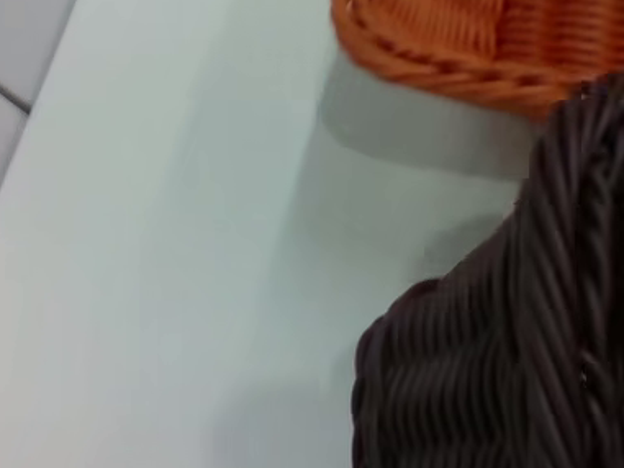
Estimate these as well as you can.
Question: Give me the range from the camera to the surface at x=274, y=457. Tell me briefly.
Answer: About 17.1in.

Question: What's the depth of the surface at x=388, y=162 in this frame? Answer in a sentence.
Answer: It's roughly 18.2in from the lens.

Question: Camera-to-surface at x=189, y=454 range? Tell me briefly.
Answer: 17.7in, roughly.

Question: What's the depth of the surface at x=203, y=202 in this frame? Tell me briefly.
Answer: 19.4in.

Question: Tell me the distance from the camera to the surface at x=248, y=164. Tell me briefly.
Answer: Roughly 19.3in from the viewpoint.

